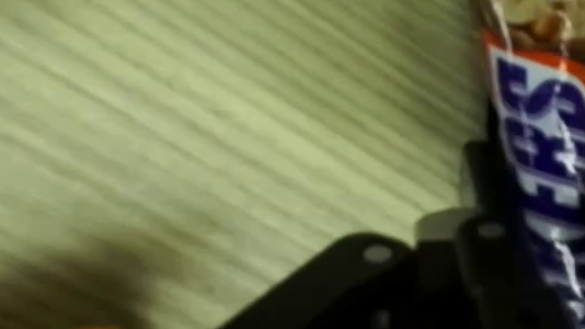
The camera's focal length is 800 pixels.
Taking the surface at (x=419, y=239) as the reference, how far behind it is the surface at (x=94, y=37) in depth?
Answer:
Approx. 4.1 centimetres.
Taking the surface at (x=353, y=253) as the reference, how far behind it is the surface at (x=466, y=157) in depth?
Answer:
Approx. 4.2 centimetres.
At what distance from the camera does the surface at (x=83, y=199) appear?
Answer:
Approx. 18.3 centimetres.
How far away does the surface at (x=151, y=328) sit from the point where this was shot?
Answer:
Approx. 19.3 centimetres.
